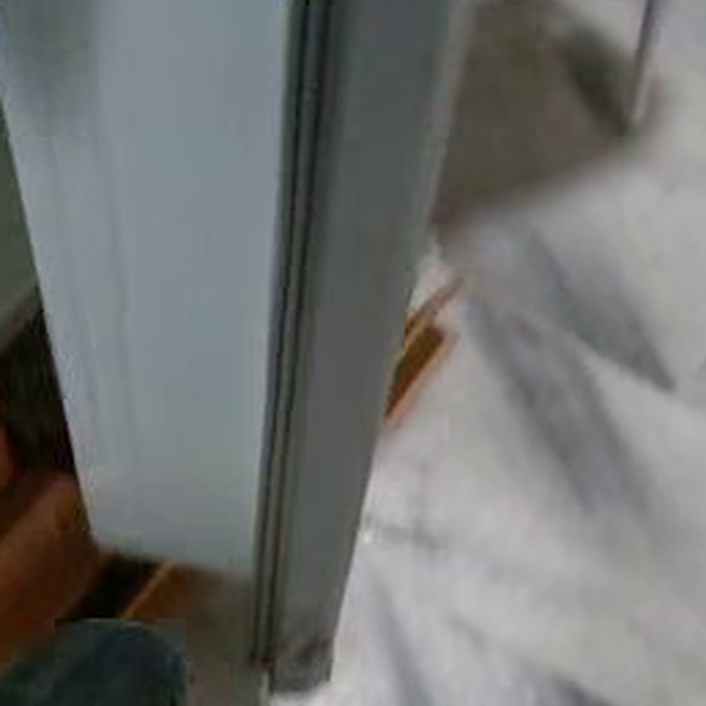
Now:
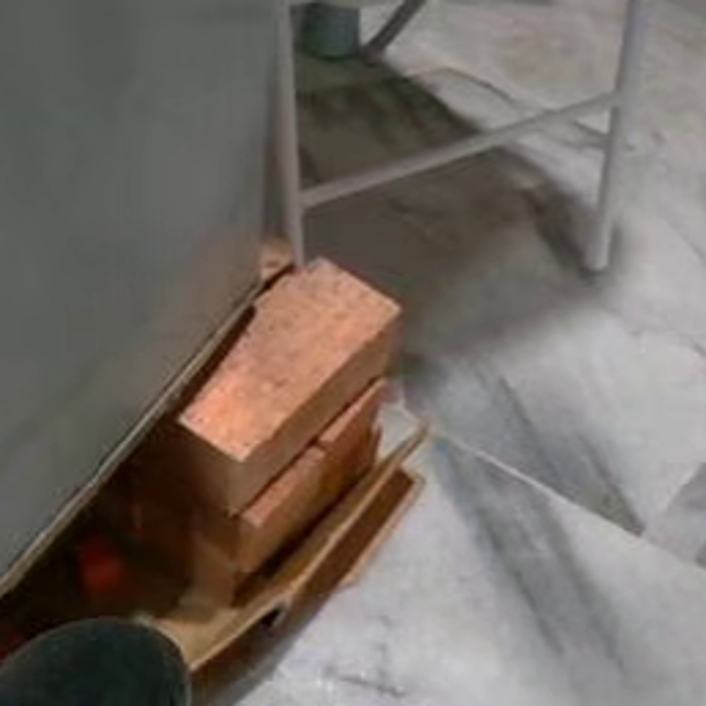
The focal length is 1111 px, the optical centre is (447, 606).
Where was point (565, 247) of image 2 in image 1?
[601, 97]
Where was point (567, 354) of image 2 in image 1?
[602, 209]
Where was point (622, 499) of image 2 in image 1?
[655, 357]
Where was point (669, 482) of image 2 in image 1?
[702, 341]
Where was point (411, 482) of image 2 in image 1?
[445, 335]
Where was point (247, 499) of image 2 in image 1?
hidden
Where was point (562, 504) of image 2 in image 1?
[595, 361]
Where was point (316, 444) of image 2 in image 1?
hidden
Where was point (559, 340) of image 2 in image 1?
[594, 194]
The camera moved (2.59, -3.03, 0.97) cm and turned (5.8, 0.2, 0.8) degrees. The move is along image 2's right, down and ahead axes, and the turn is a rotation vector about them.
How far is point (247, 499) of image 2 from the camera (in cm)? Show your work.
In image 1: hidden, so can't triangulate
Depth ≈ 81.1 cm
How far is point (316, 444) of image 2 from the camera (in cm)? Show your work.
In image 1: hidden, so can't triangulate
Depth ≈ 86.8 cm
